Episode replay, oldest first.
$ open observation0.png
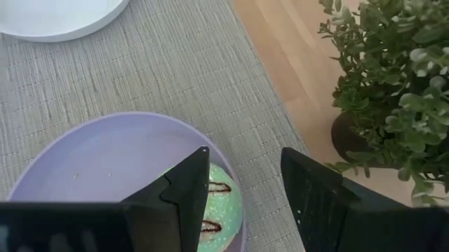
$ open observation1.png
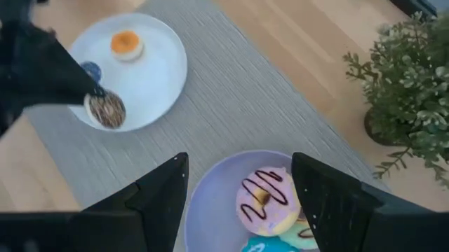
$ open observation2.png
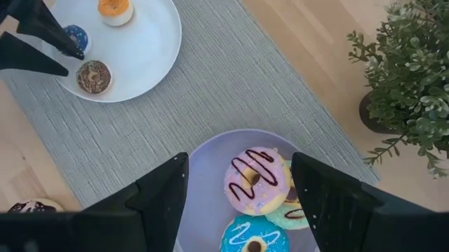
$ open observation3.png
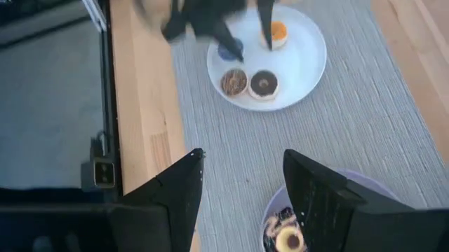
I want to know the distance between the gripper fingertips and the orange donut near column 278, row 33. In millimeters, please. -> 341 mm
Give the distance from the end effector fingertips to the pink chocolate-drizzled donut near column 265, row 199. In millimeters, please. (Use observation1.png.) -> 183 mm
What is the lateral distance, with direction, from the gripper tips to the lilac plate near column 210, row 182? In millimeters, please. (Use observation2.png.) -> 29 mm left
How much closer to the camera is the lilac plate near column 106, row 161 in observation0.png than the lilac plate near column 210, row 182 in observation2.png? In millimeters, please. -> 94 mm
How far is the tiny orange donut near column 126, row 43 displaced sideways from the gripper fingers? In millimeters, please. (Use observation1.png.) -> 166 mm left
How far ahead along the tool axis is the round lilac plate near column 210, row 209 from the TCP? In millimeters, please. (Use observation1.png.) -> 162 mm
